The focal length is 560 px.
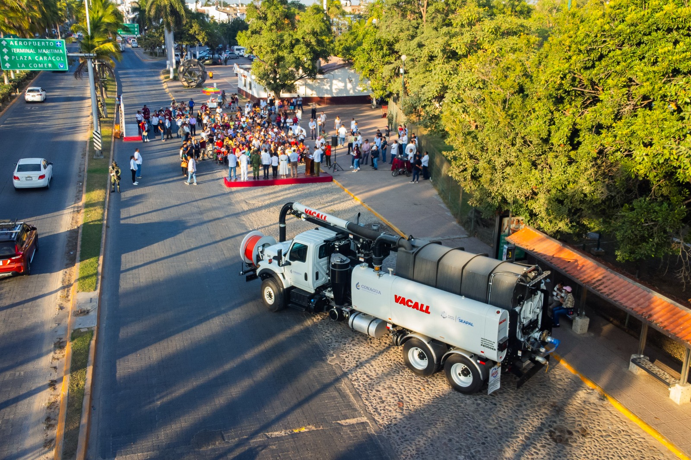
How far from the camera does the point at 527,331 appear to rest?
1106cm

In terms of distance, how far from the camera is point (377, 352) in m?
12.6

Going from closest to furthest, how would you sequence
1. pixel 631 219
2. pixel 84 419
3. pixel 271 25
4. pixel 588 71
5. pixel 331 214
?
1. pixel 84 419
2. pixel 631 219
3. pixel 588 71
4. pixel 331 214
5. pixel 271 25

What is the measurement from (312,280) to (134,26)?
54.6 meters

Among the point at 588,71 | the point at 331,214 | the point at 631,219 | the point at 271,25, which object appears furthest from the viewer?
the point at 271,25

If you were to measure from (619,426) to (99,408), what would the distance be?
9.47 meters

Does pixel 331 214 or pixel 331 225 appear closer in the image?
pixel 331 225

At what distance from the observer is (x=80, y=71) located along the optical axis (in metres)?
38.3

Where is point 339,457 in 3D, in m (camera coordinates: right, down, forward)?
(-0.10, 3.76, 9.31)

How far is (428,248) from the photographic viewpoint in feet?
38.9

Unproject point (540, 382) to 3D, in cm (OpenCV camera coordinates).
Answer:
(399, 313, 1153)

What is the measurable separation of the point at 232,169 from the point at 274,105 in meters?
16.0

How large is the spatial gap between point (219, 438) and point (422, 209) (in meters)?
14.7

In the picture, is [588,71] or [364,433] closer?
[364,433]

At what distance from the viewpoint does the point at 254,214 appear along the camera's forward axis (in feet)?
71.3

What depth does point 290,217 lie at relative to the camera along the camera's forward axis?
21531 millimetres

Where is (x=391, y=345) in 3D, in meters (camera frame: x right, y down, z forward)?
(1.04, 2.65, 12.88)

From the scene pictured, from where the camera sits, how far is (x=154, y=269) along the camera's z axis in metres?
16.5

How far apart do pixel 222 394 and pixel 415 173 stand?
1746 centimetres

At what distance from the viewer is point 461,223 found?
68.9 feet

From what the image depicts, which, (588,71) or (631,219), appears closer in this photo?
(631,219)

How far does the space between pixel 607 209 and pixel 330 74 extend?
38.0m

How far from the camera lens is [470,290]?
35.9ft
